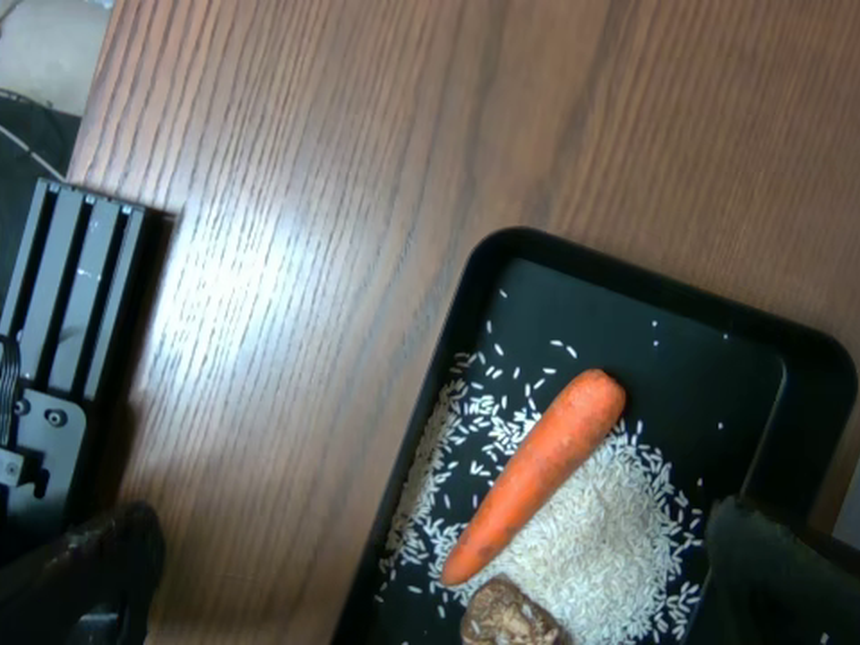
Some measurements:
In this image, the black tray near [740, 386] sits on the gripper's right.
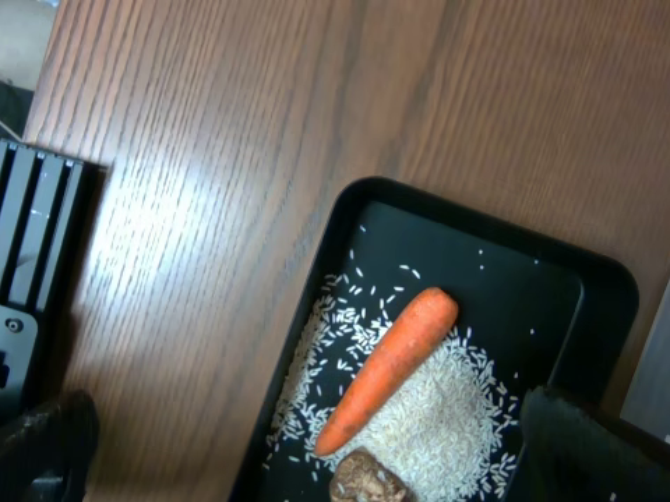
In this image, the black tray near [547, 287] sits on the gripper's right.
